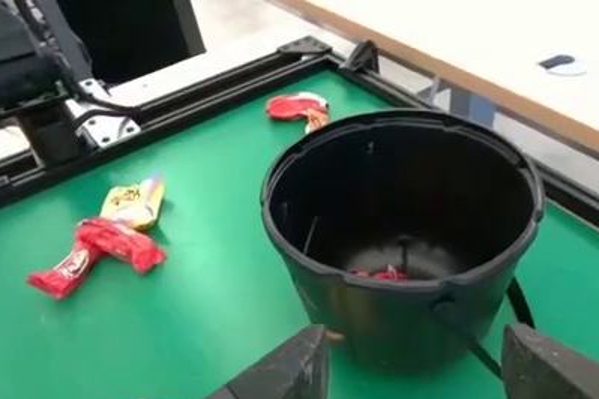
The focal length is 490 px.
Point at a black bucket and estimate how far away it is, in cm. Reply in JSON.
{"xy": [403, 189], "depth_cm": 40.6}
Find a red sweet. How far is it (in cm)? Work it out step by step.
Position in the image: (108, 234)
Endpoints: (82, 221), (160, 263)
Apparent size = √((160 - 82)² + (263 - 221)²) = 89 px
True size ≈ 8.9 cm
Depth = focal length × true size / apparent size = 490 × 8.9 / 89 = 49.0 cm
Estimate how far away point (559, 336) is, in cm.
38.1
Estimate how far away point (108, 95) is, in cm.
67.3
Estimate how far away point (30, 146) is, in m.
0.544
